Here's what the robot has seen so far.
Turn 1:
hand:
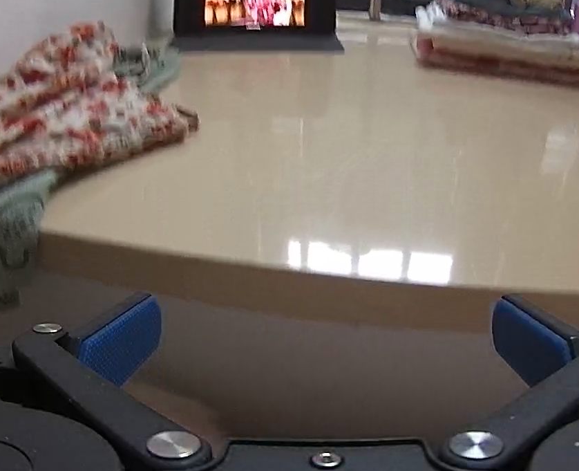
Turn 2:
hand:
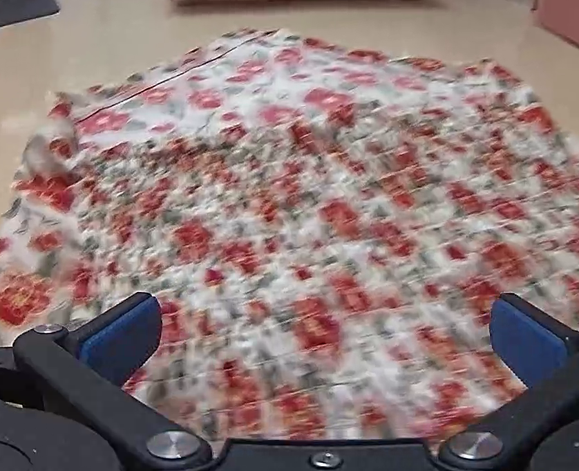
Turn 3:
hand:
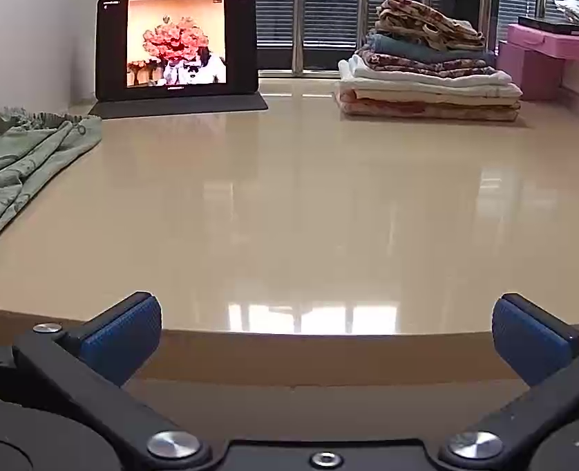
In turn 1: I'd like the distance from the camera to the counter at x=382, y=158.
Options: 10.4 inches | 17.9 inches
17.9 inches
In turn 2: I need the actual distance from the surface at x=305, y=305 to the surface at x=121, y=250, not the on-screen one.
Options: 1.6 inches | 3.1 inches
3.1 inches
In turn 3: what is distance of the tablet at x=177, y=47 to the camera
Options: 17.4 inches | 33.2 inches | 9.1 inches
33.2 inches
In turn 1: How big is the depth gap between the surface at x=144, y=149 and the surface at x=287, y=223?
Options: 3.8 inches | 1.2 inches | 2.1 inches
3.8 inches
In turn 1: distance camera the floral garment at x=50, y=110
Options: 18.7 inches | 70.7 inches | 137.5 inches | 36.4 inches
18.7 inches
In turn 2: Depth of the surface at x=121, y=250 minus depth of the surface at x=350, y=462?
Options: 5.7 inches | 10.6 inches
5.7 inches
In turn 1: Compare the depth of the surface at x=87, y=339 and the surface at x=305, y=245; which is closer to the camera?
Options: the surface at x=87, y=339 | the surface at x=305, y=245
the surface at x=87, y=339
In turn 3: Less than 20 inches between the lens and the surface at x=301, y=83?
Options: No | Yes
No
